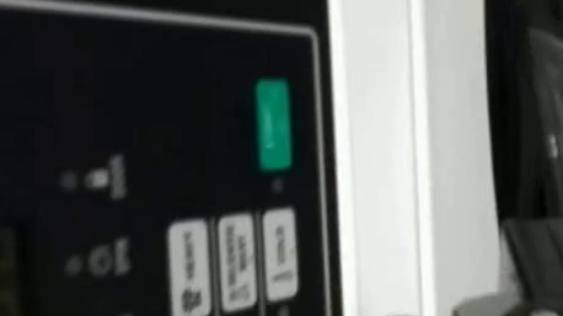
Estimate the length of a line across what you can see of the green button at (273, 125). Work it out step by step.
Physical size ≈ 2.4 cm
Edges: (273, 79), (273, 172)
Size in pixels = 172 - 79 = 93 px
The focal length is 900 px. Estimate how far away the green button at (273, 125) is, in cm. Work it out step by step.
Distance from the camera = focal length * physical size / size in pixels = 900 * 2.4 / 93 = 23.2 cm
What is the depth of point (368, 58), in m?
0.27
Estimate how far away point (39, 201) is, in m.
0.18
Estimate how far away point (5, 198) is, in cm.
17.7
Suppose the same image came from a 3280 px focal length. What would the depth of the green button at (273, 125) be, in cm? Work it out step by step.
Distance from the camera = focal length * physical size / size in pixels = 3280 * 2.4 / 93 = 84.6 cm
